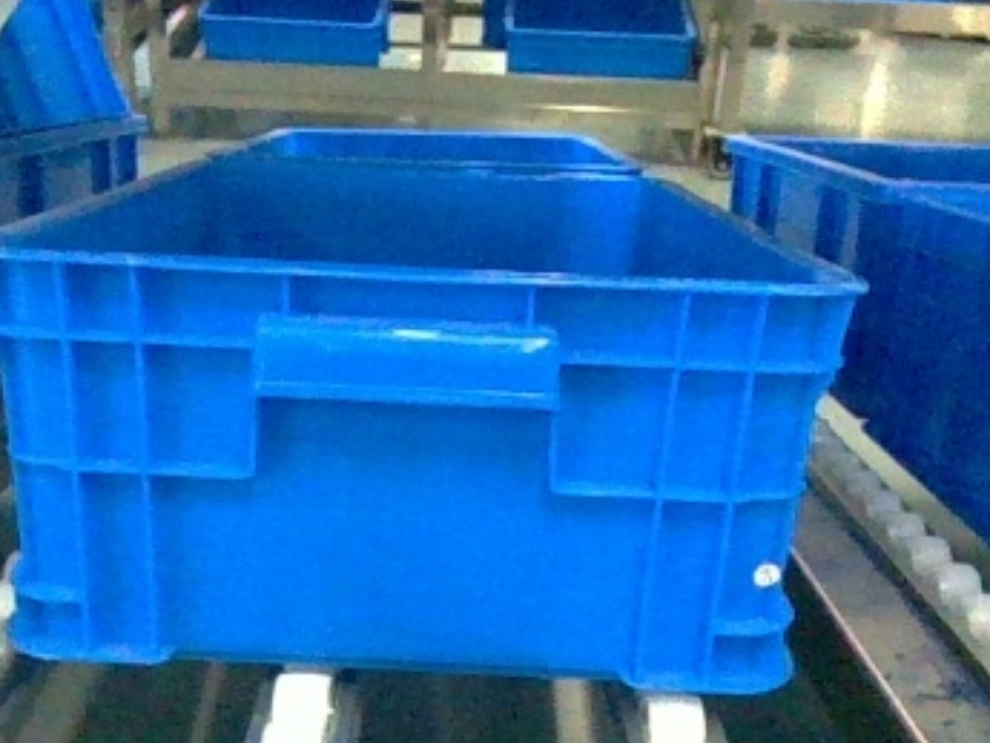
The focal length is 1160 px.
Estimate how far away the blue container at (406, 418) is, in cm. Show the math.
Actual size ≈ 28.8 cm
Edge pixels: (7, 398), (807, 439)
Apparent size = √((807 − 7)² + (439 − 398)²) = 801 px
Distance = focal length × actual size ÷ apparent size = 1160 × 28.8 ÷ 801 = 41.7 cm
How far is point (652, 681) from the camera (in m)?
0.447
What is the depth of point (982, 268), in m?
0.629
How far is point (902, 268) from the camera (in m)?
0.743
